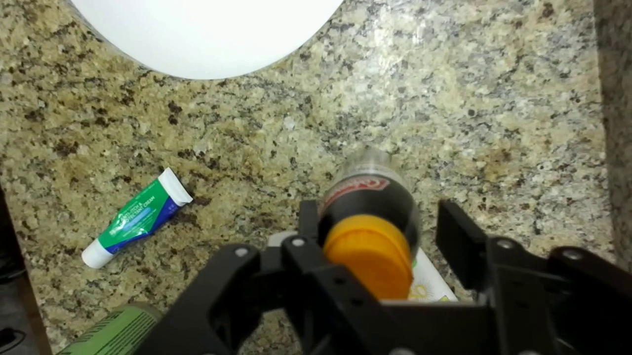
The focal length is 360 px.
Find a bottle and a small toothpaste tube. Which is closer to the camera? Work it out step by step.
Bottle: pixel (376, 255), depth ~ 12.2 cm
Small toothpaste tube: pixel (154, 205), depth ~ 32.5 cm
Comparison: 12.2 < 32.5
Closer: bottle
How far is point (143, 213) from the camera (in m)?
0.326
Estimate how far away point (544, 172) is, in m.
0.284
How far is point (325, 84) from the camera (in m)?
0.298
